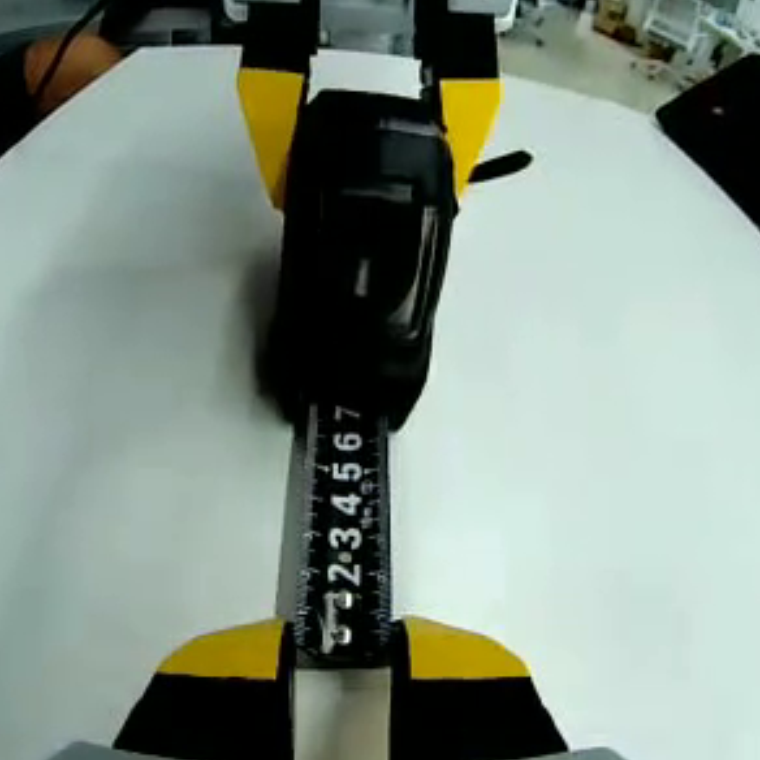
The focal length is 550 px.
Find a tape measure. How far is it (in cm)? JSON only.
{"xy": [342, 625], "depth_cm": 11.8}
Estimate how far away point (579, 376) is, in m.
0.205
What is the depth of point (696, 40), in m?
3.481
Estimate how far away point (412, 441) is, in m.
0.177
